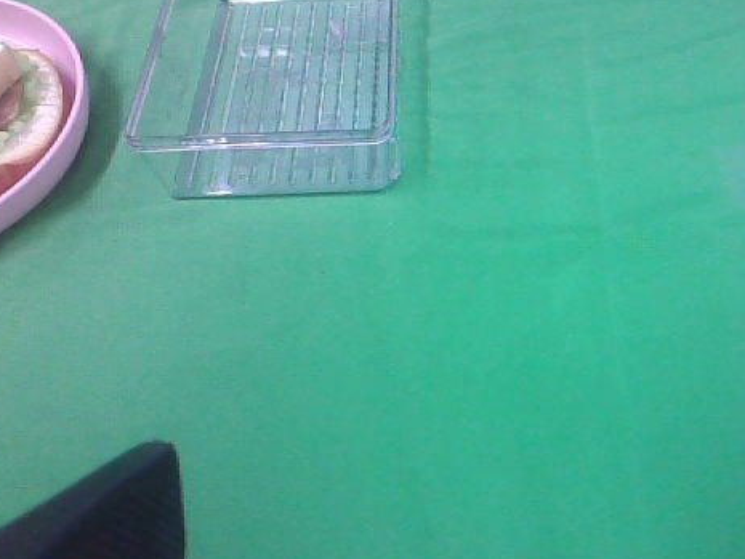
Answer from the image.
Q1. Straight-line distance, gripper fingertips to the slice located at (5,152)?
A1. 40.8 cm.

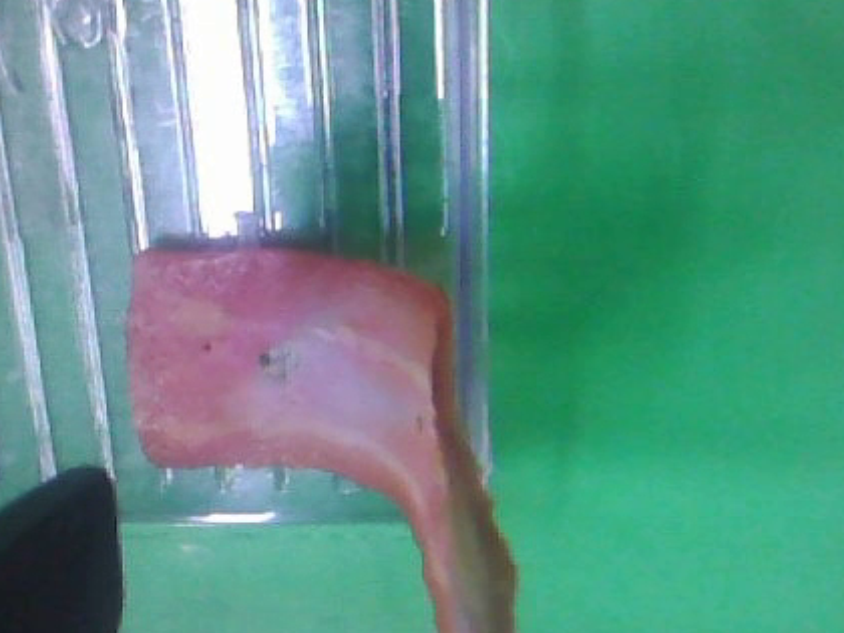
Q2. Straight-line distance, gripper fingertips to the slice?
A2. 6.9 cm.

